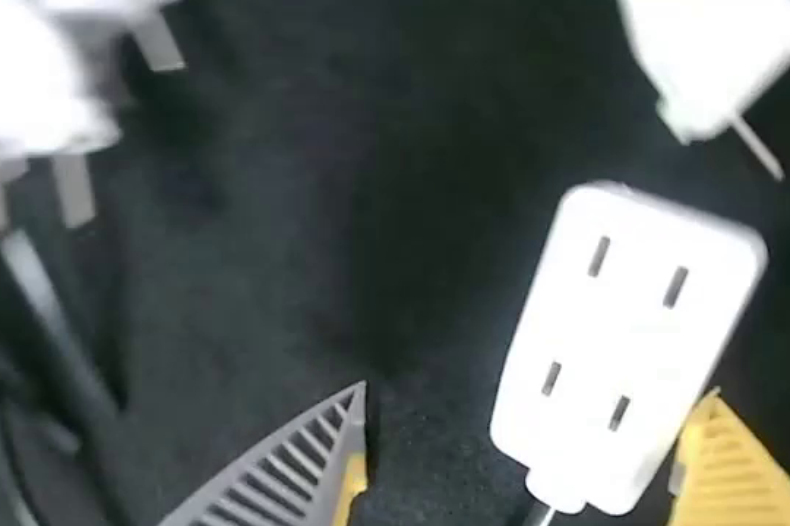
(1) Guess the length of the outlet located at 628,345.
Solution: approximately 2.5 in
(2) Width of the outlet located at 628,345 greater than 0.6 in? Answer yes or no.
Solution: yes
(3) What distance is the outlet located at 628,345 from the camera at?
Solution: approximately 4.6 in
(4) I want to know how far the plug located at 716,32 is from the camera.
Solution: approximately 4.3 in
